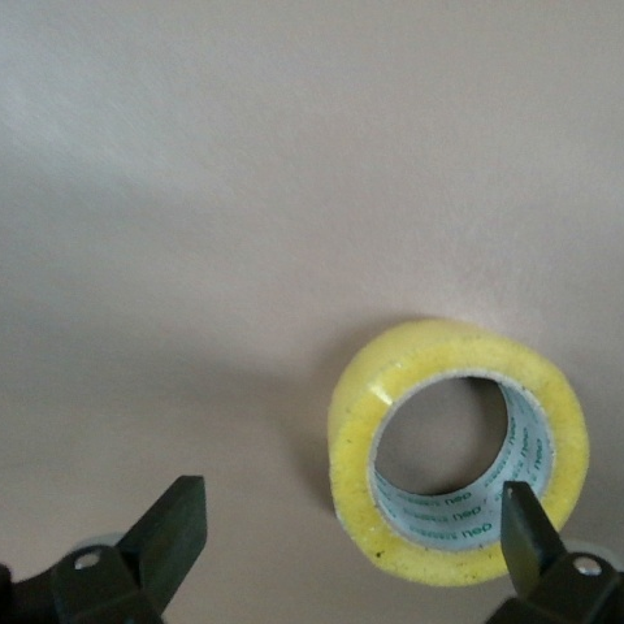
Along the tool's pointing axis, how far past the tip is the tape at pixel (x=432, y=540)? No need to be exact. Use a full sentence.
The gripper's remaining advance to be level with the tape at pixel (x=432, y=540) is 4 cm.
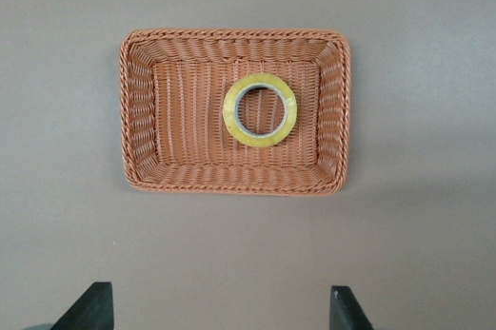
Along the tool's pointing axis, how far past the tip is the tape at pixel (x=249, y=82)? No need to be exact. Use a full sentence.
The gripper's remaining advance to be level with the tape at pixel (x=249, y=82) is 41 cm.
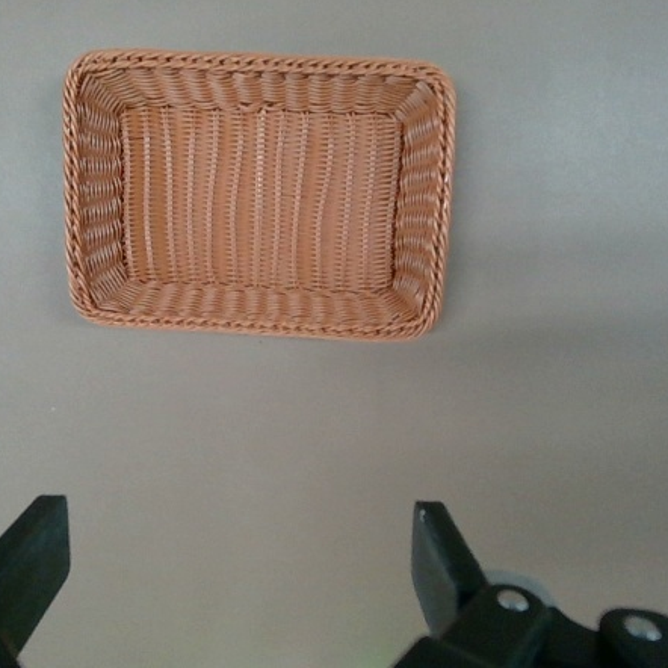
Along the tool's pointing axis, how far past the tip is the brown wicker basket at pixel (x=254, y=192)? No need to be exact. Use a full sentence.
The gripper's remaining advance to be level with the brown wicker basket at pixel (x=254, y=192) is 43 cm.
